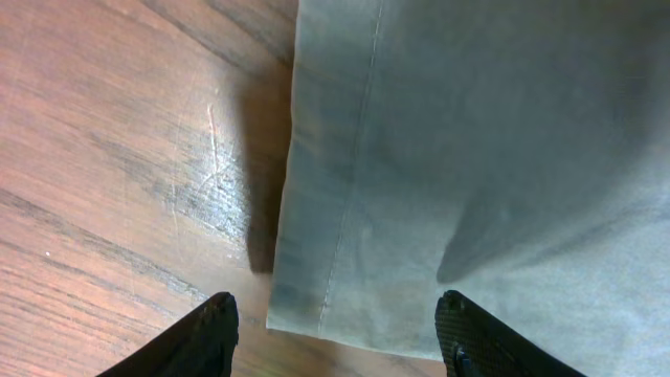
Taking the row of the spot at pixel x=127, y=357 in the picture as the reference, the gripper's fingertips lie above it.
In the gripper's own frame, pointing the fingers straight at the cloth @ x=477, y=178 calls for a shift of 3.9 cm right and 3.4 cm up.
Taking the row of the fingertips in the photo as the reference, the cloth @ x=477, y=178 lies above it.
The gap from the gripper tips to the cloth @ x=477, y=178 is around 5.4 cm.
